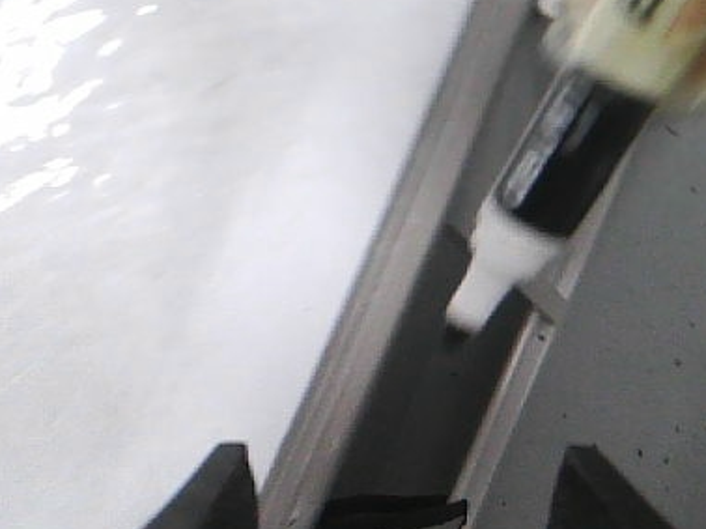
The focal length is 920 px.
Pixel (133, 475) — depth?
a: 0.057 metres b: 0.254 metres c: 0.027 metres d: 0.120 metres
=> b
Could you estimate how far pixel (83, 376) is from the camera?
a: 0.512 metres b: 2.244 metres c: 0.244 metres d: 1.072 metres
=> c
Roughly how far is pixel (324, 301) from pixel (656, 428) in the actual scene?
a: 0.829 metres b: 1.631 metres c: 3.208 metres d: 6.310 metres
=> a
What's the camera depth reading for pixel (324, 301)?
a: 0.148 metres b: 0.271 metres c: 0.916 metres d: 0.499 metres
=> b
Is pixel (25, 415) or is pixel (346, 451) the farther one from the camera?
a: pixel (346, 451) b: pixel (25, 415)
=> a
What's the distance from my viewpoint to pixel (34, 427)?
a: 0.241 metres b: 0.132 metres c: 0.803 metres d: 0.440 metres
=> a
